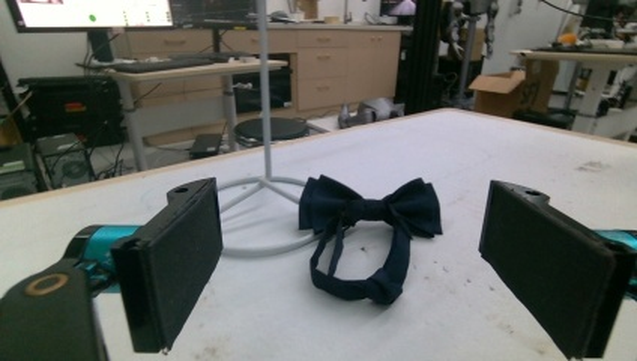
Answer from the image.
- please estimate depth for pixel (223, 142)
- 242 cm
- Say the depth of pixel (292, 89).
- 281 cm
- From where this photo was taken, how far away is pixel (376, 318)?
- 19 cm
